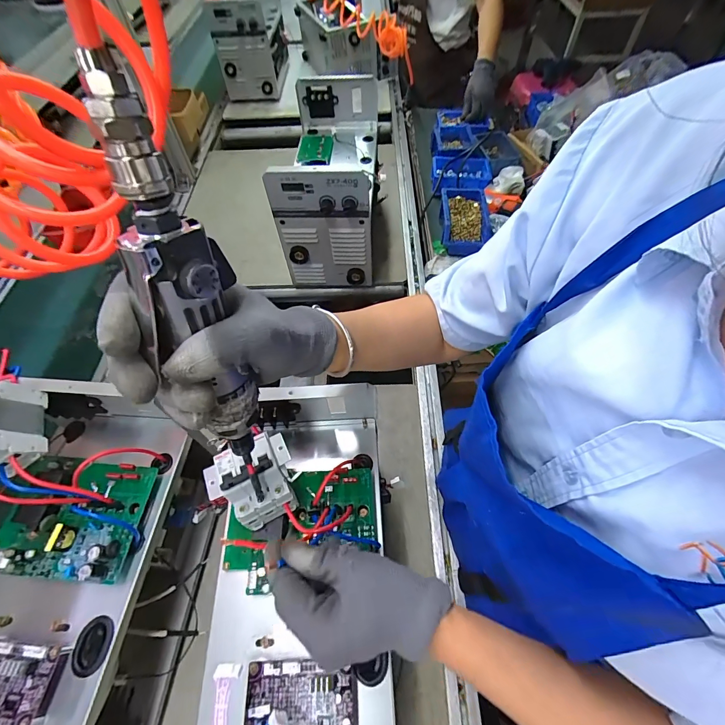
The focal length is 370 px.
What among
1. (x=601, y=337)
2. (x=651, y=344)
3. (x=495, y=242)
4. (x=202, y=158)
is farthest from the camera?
(x=202, y=158)

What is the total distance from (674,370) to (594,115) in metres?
0.168

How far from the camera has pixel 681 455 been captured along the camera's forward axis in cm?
18.3

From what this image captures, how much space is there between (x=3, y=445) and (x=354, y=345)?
342 mm

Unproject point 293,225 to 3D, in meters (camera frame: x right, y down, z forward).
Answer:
(-0.131, -0.260, 0.695)

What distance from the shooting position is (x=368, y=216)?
2.204 ft

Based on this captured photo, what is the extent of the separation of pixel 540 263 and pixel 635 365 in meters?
0.107

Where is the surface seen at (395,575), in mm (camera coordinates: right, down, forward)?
(25, 159, 274)

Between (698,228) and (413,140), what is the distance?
117.2cm

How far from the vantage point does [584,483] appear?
23.6 centimetres

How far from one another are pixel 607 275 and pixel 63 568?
1.809ft

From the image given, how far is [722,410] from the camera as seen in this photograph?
0.164 meters

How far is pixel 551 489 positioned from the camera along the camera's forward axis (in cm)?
27.0

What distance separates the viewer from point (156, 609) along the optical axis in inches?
18.38

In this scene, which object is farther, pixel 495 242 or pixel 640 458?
pixel 495 242

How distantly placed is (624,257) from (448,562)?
50.5 centimetres

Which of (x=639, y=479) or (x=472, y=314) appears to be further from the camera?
(x=472, y=314)

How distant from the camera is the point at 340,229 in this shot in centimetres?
69.6

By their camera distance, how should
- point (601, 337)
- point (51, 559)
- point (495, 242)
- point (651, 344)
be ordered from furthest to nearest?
point (51, 559) > point (495, 242) > point (601, 337) > point (651, 344)

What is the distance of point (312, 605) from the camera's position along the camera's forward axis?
0.260 metres

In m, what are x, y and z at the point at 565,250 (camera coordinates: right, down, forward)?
(0.140, -0.077, 0.254)

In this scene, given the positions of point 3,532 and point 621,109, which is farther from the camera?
point 3,532

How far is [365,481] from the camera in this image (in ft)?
1.373
